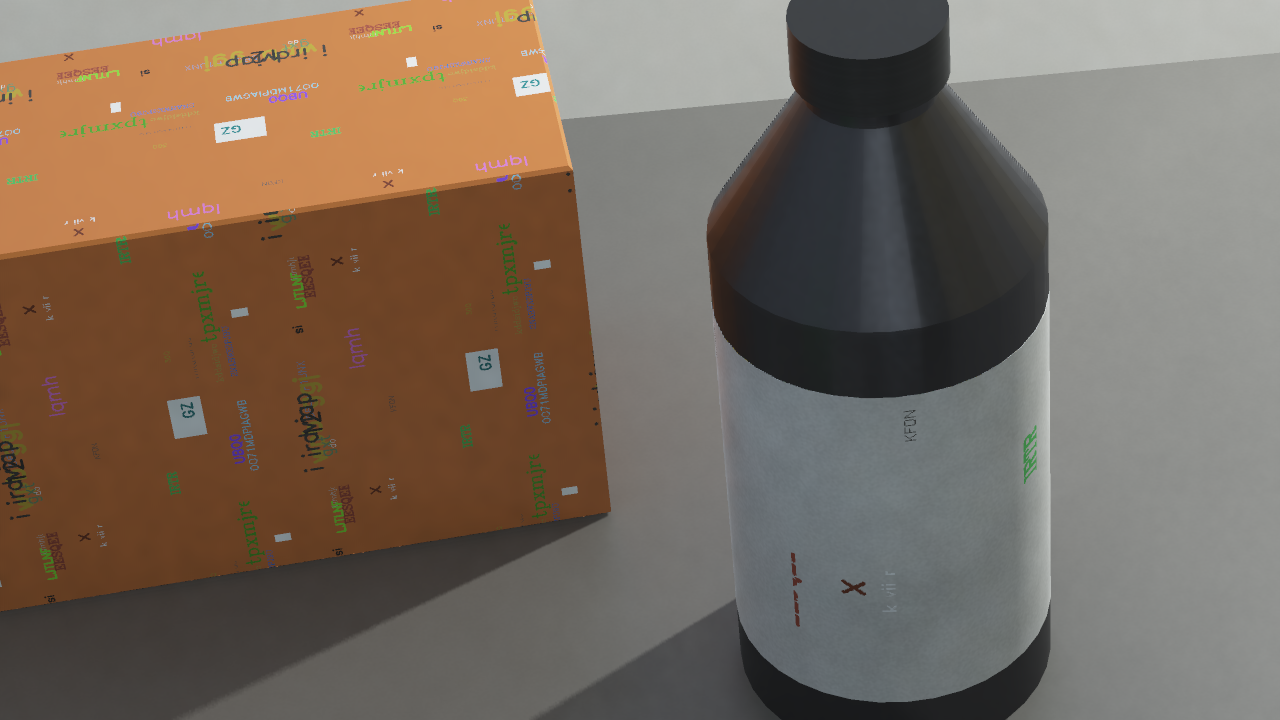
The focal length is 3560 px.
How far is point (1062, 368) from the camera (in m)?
0.82
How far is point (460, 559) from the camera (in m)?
0.79
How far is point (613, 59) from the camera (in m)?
1.16
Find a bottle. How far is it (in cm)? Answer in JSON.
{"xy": [884, 384], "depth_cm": 66.9}
